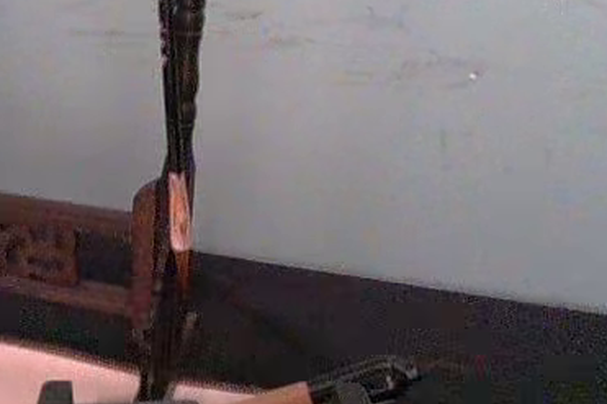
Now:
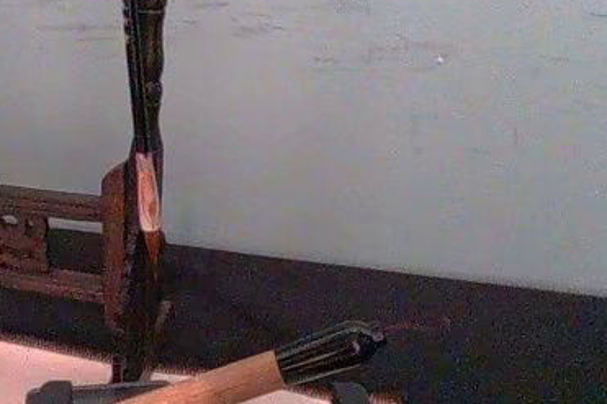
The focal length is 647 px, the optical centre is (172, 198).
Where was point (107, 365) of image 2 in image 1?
[133, 380]
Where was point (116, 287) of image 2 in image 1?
[145, 302]
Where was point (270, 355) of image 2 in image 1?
[303, 387]
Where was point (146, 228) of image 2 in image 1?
[176, 246]
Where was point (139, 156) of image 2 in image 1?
[172, 175]
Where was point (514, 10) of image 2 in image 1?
[551, 28]
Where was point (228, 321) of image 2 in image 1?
[252, 334]
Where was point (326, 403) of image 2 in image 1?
out of view
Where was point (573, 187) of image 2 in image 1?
[605, 207]
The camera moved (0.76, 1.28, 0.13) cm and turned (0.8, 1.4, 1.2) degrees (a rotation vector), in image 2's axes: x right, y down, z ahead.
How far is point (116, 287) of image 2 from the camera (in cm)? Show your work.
In image 1: (145, 302)
Lens distortion: small
Corrected for the turn = (145, 302) rotated by (-0.8, -1.4, -1.2) degrees = (131, 312)
Parallax in y = 312 - 287 = 25 px
Pixels from centre = 312 - 198 = 114 px
Depth = (focal length * move down - pixels from centre * move ahead) / parallax = (647 * 1.28 - 114 * 0.13) / 25 = (828.16 - 14.82) / 25 = 813.34 / 25 = 32.5 cm
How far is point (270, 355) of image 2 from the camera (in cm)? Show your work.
In image 1: (303, 387)
Lens distortion: small
Corrected for the turn = (303, 387) rotated by (-0.8, -1.4, -1.2) degrees = (291, 393)
Parallax in y = 393 - 355 = 38 px
Pixels from centre = 393 - 198 = 195 px
Depth = (focal length * move down - pixels from centre * move ahead) / parallax = (647 * 1.28 - 195 * 0.13) / 38 = (828.16 - 25.35) / 38 = 802.81 / 38 = 21.1 cm
